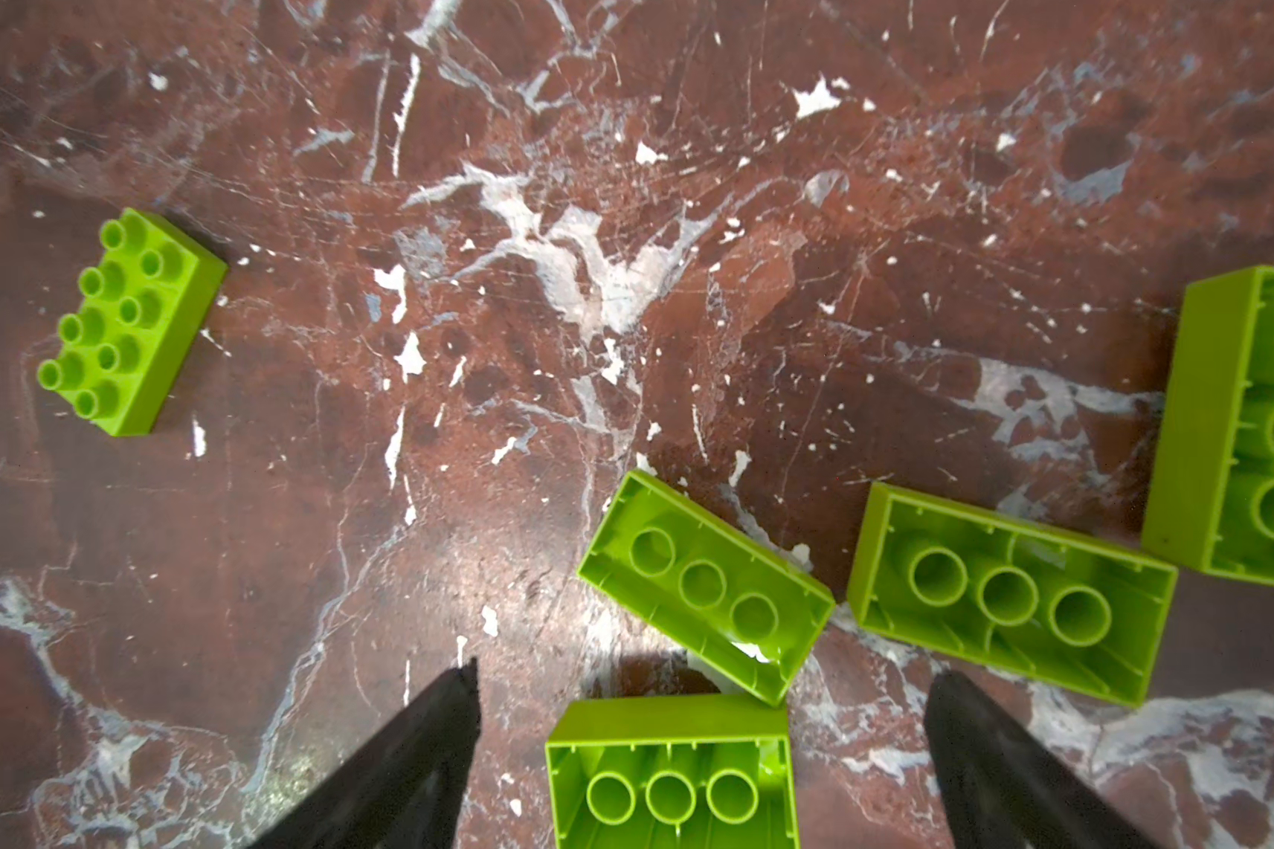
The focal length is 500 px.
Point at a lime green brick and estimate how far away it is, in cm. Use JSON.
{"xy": [671, 772], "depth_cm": 13.0}
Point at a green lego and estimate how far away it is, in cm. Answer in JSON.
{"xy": [671, 562], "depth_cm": 13.8}
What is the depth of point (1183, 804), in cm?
13.3
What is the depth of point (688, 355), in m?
0.148
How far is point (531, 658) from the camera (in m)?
0.157
